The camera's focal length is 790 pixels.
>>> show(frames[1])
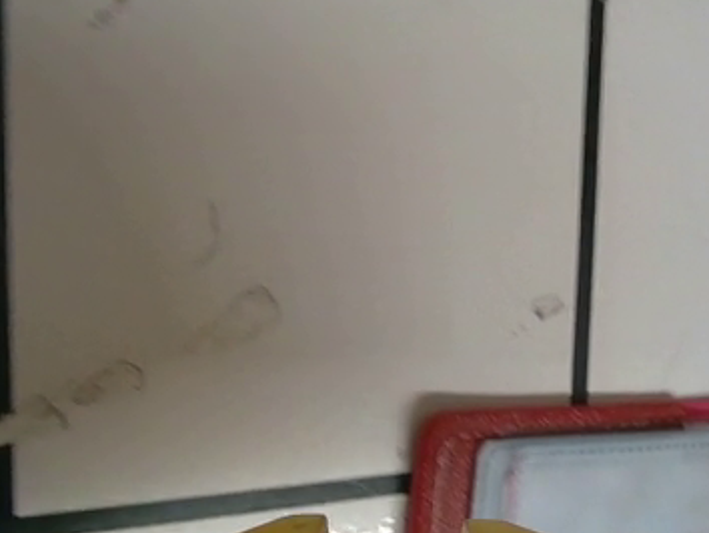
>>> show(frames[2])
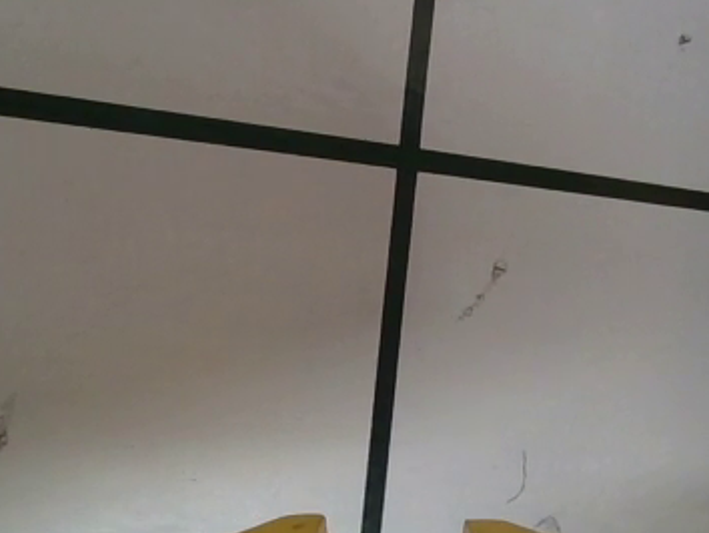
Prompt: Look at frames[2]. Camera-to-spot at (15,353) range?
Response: The estimated depth of the spot at (15,353) from the camera is 11.6 cm.

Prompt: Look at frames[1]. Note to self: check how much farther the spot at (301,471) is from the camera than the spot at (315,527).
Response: From the camera, the spot at (301,471) is more distant than the spot at (315,527) by 4.5 cm.

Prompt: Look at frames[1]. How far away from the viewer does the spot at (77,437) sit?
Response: Relative to the camera, the spot at (77,437) sits at a depth of 11.9 cm.

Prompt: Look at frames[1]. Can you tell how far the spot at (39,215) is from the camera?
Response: Relative to the camera, the spot at (39,215) sits at a depth of 11.4 cm.

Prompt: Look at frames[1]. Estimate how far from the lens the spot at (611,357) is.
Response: The camera sees the spot at (611,357) at a depth of 15.1 cm.

